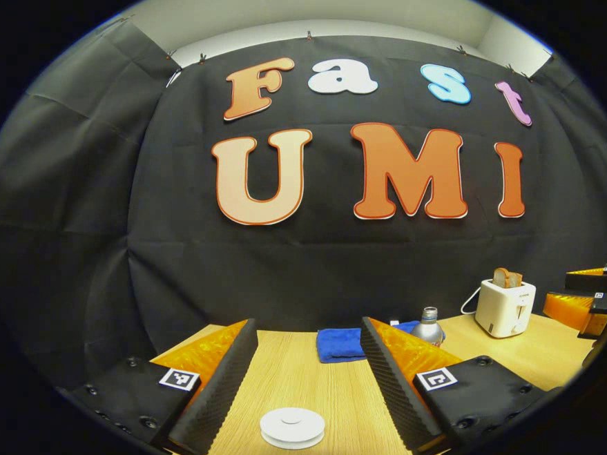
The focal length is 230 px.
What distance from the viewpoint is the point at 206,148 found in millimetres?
677

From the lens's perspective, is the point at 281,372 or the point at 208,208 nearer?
the point at 281,372

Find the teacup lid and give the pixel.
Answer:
[291, 427]

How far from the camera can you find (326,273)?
61.2cm

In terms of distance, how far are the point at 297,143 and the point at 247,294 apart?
0.540m

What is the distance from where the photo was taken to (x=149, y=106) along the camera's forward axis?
2.059 feet

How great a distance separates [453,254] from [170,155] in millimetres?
1034

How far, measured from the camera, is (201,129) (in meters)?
0.686

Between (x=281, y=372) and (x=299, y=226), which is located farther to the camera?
(x=299, y=226)

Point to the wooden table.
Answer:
(340,398)

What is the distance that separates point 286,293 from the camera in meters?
0.623

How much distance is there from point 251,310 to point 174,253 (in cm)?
33.1

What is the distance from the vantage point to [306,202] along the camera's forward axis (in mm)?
620

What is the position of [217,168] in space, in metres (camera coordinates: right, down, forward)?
(-0.283, -0.222, 0.664)

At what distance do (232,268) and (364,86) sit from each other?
0.807 metres

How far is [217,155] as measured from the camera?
660mm

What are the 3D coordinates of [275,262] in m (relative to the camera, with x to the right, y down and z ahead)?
(-0.082, 0.115, 0.627)

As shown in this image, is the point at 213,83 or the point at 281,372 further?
the point at 213,83

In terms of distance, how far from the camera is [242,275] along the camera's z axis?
2.077ft
